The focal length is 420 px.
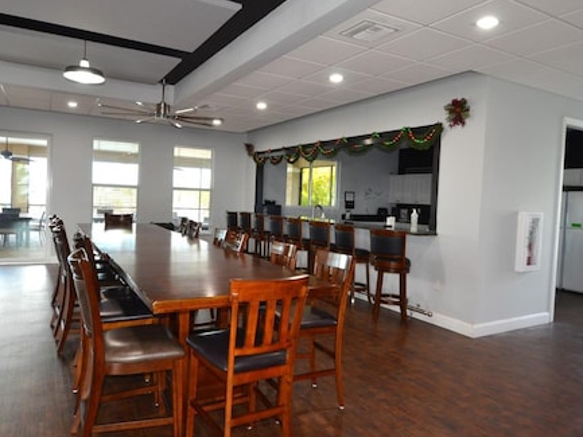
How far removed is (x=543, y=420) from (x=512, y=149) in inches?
108

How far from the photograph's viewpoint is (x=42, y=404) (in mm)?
2613

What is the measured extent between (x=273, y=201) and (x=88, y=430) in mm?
6921

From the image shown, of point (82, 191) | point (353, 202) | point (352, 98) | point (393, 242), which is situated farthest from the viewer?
point (353, 202)

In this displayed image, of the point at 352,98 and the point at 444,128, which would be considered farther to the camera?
the point at 352,98

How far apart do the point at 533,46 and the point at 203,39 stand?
301 cm

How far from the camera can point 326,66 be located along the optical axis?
410 centimetres

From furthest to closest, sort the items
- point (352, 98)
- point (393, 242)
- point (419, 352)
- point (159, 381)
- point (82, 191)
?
point (82, 191)
point (352, 98)
point (393, 242)
point (419, 352)
point (159, 381)

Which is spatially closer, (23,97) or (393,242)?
(393,242)

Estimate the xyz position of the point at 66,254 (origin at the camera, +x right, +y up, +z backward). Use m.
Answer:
(-1.76, -0.28, -3.22)

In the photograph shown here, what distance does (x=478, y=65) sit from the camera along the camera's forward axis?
3922mm

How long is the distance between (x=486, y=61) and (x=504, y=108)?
2.54ft

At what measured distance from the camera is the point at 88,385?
214cm

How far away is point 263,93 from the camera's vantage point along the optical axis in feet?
17.4

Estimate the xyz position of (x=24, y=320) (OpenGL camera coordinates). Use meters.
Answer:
(-2.65, -1.01, -4.12)

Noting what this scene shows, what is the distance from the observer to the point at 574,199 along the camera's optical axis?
6.57 m

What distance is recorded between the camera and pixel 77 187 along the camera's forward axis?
740 cm

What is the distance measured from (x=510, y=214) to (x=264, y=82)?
311 centimetres

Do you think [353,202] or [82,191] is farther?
[353,202]

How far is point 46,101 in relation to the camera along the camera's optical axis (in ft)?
20.6

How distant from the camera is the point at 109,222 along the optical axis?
5866 mm

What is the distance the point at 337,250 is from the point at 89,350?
340cm

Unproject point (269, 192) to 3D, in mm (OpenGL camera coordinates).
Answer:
(-475, 570, -8989)
